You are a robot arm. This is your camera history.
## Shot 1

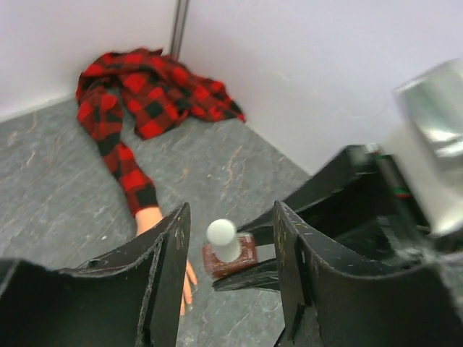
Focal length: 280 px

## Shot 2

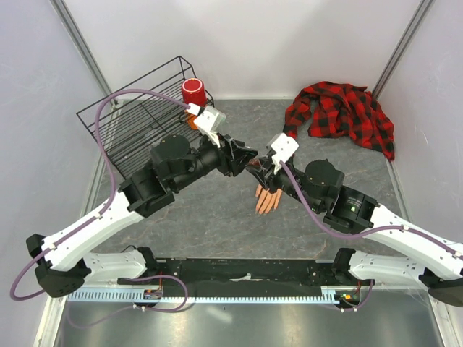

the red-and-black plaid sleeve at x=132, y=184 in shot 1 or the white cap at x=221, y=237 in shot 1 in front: The white cap.
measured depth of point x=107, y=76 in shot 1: 0.691 meters.
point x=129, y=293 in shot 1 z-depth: 0.064 meters.
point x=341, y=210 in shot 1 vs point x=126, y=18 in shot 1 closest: Point x=341, y=210 in shot 1.
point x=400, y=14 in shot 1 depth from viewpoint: 0.539 meters.
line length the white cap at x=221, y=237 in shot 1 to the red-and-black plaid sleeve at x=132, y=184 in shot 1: 0.430 meters.
